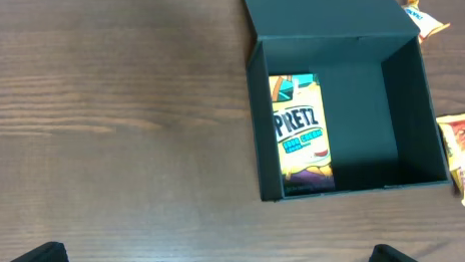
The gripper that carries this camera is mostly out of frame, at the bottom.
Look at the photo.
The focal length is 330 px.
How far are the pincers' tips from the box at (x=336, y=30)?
36.3 cm
